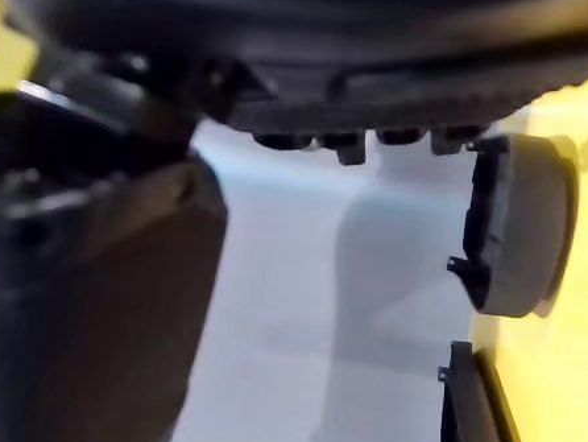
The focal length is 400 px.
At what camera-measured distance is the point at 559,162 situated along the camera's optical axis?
240 millimetres

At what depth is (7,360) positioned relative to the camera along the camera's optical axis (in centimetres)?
4.7

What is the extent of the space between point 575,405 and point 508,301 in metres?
0.07

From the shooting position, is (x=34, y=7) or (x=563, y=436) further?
(x=563, y=436)

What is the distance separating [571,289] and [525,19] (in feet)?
0.81

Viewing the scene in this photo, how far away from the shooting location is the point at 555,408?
240 mm

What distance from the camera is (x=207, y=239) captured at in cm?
7.3

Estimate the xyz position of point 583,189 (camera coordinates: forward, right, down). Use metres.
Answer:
(0.227, 0.176, -0.019)

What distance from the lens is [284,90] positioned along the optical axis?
0.200 ft

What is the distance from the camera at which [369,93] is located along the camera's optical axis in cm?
6.1

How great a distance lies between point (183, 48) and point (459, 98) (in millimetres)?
43

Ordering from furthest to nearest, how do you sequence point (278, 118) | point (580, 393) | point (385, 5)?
point (580, 393)
point (278, 118)
point (385, 5)

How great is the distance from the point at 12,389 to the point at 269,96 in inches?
1.98

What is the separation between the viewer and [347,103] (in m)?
0.07

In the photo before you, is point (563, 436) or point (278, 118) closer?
point (278, 118)

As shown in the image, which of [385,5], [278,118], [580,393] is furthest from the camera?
[580,393]

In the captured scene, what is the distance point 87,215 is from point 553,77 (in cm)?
6.5

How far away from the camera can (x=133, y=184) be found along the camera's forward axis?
0.05m

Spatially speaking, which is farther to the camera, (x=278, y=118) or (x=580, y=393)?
(x=580, y=393)

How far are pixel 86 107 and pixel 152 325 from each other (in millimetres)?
34

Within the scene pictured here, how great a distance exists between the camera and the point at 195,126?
69 millimetres

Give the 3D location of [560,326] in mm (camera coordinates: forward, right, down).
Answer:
(242, 172, 68)

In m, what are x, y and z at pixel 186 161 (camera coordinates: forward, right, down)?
(0.066, -0.017, -0.010)
